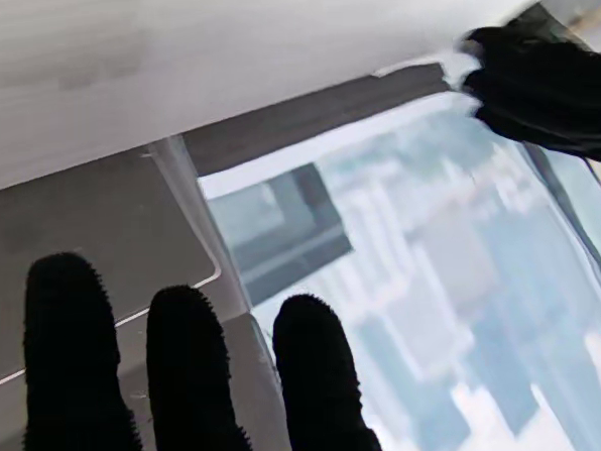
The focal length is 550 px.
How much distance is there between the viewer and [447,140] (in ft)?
2.84

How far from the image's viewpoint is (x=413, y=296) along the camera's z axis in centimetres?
73.0

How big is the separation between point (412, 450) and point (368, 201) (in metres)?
0.31

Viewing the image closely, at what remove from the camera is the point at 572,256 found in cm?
97.1

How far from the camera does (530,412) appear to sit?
0.78m

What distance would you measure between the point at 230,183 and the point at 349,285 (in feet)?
0.62

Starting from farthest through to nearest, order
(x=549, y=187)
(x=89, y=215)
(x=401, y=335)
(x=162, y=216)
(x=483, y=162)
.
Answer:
(x=549, y=187), (x=483, y=162), (x=401, y=335), (x=162, y=216), (x=89, y=215)

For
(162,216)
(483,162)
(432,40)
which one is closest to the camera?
(162,216)

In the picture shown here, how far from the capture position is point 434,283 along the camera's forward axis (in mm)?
757

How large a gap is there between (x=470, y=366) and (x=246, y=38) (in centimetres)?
52.5

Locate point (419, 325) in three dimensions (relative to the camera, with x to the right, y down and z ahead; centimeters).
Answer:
(15.2, 13.0, 71.7)

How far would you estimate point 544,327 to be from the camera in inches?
33.91

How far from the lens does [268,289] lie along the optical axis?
610mm

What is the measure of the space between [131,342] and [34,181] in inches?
6.72

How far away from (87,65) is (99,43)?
2.0cm

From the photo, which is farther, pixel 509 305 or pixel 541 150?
pixel 541 150

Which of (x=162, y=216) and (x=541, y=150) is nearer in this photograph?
(x=162, y=216)

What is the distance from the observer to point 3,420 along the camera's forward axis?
0.40m

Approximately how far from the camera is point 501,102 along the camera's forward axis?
282 mm

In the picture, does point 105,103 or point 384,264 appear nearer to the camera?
point 105,103

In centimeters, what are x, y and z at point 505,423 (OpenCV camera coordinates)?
(27.4, 26.7, 74.3)

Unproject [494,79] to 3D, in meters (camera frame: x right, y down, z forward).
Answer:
(0.090, -0.067, 0.274)

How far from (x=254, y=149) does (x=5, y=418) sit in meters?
0.39
